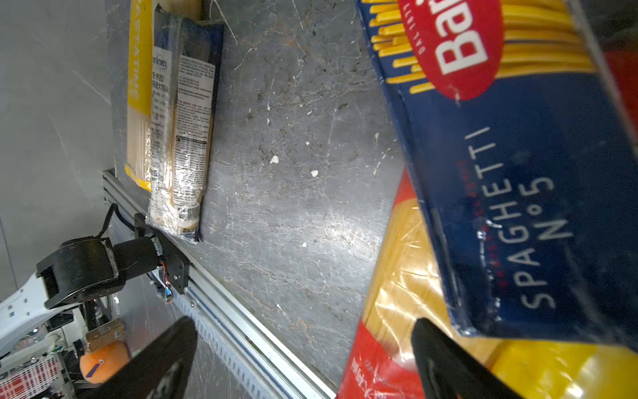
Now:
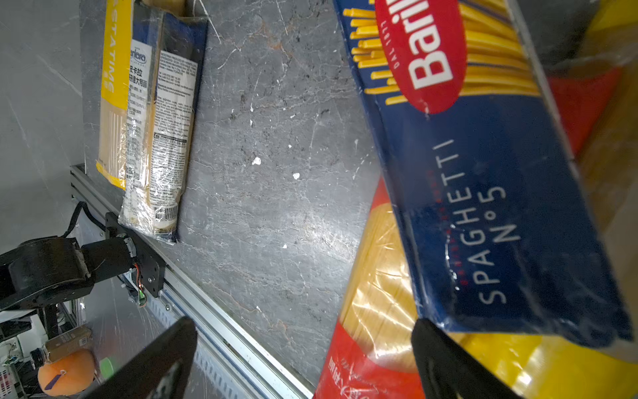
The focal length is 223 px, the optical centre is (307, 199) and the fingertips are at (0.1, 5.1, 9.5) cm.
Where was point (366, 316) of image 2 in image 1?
[390, 317]
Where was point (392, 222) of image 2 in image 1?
[418, 219]
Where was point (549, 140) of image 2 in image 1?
[607, 122]
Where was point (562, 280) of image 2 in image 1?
[625, 283]
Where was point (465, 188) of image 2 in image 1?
[504, 180]
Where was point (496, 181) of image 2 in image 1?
[541, 171]
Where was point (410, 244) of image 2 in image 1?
[440, 242]
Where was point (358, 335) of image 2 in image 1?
[382, 337]
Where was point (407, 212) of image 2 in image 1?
[436, 207]
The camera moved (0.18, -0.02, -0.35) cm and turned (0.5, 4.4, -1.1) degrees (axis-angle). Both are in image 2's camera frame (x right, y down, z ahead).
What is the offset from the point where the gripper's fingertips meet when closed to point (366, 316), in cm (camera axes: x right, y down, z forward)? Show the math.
Match in image 1: (390, 317)
Lens distortion: small
With the camera's turn undone = (390, 317) rotated by (-0.5, -4.4, 1.1) degrees = (369, 318)
Parallax in x = 369 - 366 = 3 px, too small to triangulate
Estimated depth ≈ 16.7 cm
Right of the camera ≈ 4.4 cm
Down from the camera ≈ 8.1 cm
From the fingertips = (right, down, depth) - fingertips = (4.4, 8.1, 16.7) - (0.1, 5.1, 9.5) = (4.3, 3.0, 7.2) cm
Would the fingertips close on that exact spot? no
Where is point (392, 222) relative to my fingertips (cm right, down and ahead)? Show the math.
Match in image 1: (418, 219)
Lens distortion: small
With the camera's turn undone = (418, 219) rotated by (-0.5, -4.4, 1.1) degrees = (397, 222)
Parallax in x = 397 - 392 = 5 px, too small to triangulate
Estimated depth ≈ 15.3 cm
Right of the camera = (x - centre x) * depth / focal length = (392 - 307) * 15.3 / 223 = 5.8 cm
Down from the camera = (y - centre y) * depth / focal length = (222 - 199) * 15.3 / 223 = 1.6 cm
From the fingertips = (right, down, depth) - fingertips = (5.8, 1.6, 15.3) - (0.1, 5.1, 9.5) = (5.7, -3.5, 5.8) cm
Would the fingertips close on that exact spot? no
